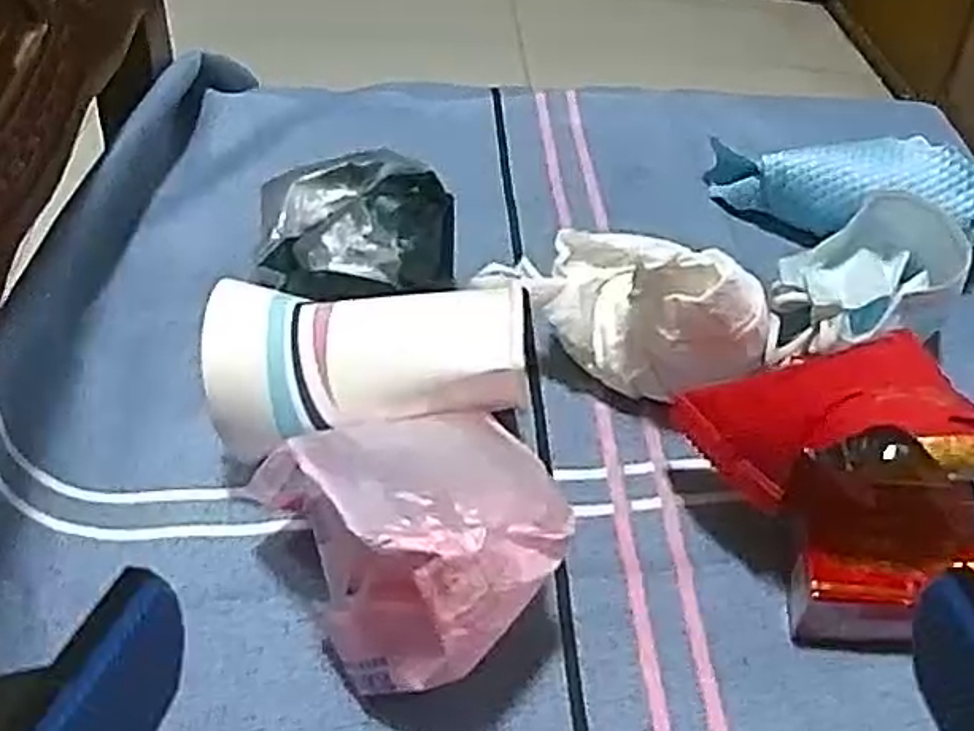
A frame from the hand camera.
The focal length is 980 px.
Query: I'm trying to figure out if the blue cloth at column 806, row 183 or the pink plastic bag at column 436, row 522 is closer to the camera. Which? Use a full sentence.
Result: In this photo, of the blue cloth at column 806, row 183 and the pink plastic bag at column 436, row 522, the one closer to the camera is the pink plastic bag.
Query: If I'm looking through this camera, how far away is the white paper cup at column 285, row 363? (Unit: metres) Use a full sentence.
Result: In camera coordinates, the white paper cup at column 285, row 363 has a depth of 0.245 m.
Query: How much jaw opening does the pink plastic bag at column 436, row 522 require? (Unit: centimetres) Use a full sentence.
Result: The physical width of the pink plastic bag at column 436, row 522 comes out to 5.7 cm.
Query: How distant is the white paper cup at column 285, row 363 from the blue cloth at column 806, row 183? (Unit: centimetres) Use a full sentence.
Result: The actual distance between the blue cloth at column 806, row 183 and the white paper cup at column 285, row 363 is close to 22.1 cm.
